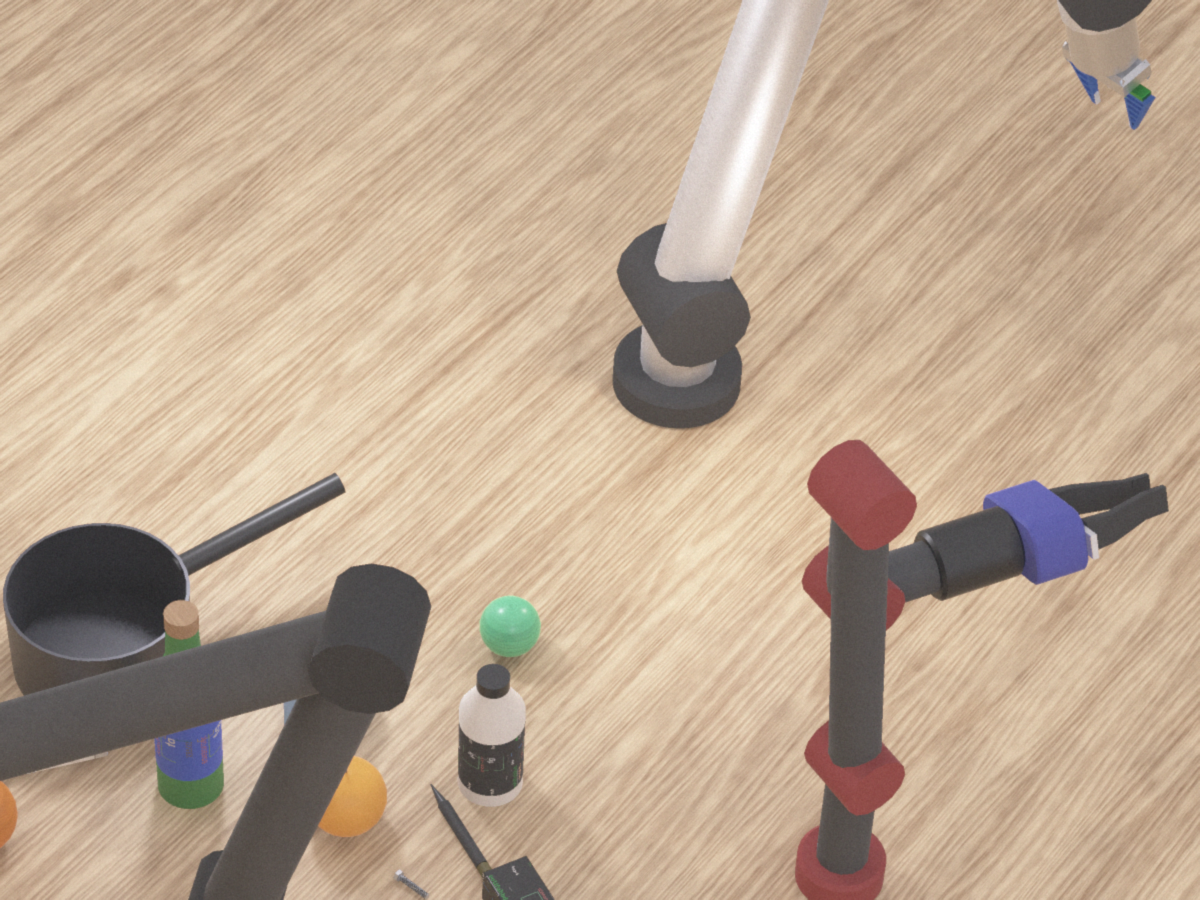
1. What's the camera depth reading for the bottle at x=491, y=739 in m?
In camera coordinates, the bottle at x=491, y=739 has a depth of 3.41 m.
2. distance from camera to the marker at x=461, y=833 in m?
The estimated depth of the marker at x=461, y=833 from the camera is 3.44 m.
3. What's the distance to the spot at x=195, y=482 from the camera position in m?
The distance from the camera to the spot at x=195, y=482 is 3.74 m.
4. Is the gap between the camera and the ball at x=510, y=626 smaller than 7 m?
yep
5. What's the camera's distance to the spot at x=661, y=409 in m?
The depth of the spot at x=661, y=409 is 3.79 m.
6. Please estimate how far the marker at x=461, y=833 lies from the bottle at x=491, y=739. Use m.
The estimated distance from the bottle at x=491, y=739 to the marker at x=461, y=833 is 0.10 m.
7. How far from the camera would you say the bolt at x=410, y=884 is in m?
Looking through the camera, the bolt at x=410, y=884 is about 3.40 m away.
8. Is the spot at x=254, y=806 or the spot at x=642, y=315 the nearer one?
Looking at the spot at x=254, y=806 and the spot at x=642, y=315, the camera sits closer to the spot at x=254, y=806.
